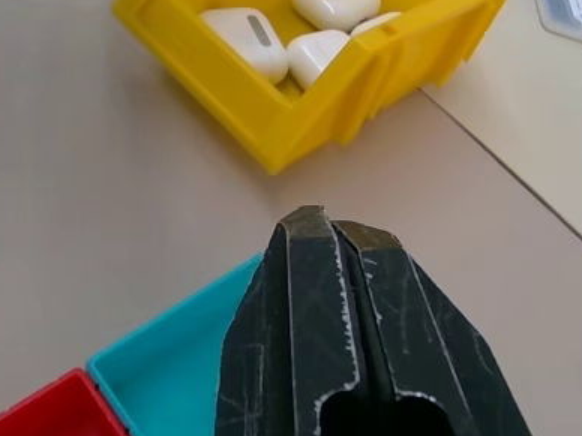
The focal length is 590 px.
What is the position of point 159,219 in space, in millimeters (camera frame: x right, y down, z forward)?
(-56, 0, 255)

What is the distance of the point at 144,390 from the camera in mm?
207

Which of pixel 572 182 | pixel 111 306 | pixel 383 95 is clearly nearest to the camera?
pixel 111 306

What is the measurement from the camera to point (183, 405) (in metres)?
0.208

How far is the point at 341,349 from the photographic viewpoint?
0.202ft

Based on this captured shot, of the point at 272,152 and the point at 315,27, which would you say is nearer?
the point at 272,152

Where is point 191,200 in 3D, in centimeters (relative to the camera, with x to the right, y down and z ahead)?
(-4.5, -0.9, 26.5)

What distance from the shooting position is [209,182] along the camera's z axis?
273 millimetres

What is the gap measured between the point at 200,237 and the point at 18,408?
0.106 meters

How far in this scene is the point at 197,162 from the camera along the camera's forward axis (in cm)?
27.7

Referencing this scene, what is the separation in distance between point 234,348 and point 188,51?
22.6 cm

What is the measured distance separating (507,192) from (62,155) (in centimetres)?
22.8

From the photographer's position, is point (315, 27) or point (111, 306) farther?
point (315, 27)

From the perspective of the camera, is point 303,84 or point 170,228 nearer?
point 170,228

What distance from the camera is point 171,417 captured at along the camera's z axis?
0.205m

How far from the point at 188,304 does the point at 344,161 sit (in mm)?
131

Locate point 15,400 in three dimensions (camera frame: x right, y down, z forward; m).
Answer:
(-0.092, 0.061, 0.198)

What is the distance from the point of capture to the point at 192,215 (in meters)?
0.260

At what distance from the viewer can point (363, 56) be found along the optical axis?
9.29 inches

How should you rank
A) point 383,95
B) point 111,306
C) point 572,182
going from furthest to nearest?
point 572,182 → point 383,95 → point 111,306

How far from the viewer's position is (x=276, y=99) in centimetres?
25.1

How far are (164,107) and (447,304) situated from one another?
243mm

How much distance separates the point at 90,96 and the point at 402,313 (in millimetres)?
251
